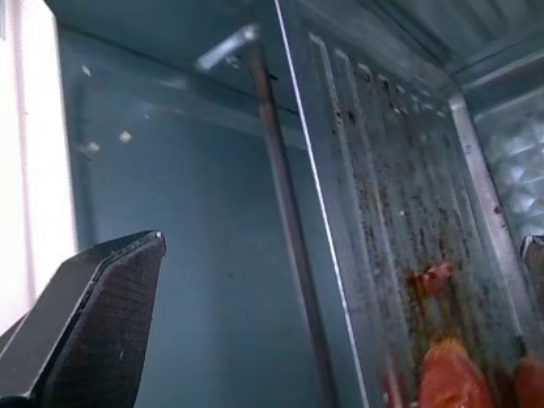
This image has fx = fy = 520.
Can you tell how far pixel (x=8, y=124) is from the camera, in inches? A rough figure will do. I'd say 6 in.
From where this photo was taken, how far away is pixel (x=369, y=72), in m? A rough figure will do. The camera is 0.21 m from pixel (x=369, y=72).
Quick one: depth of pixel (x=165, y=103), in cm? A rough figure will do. Somewhere near 22 cm.
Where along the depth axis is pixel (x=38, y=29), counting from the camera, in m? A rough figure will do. It's 0.16 m away.
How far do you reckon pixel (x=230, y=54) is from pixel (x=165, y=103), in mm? About 36 mm, straight-line.
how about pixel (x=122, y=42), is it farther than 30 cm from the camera No.
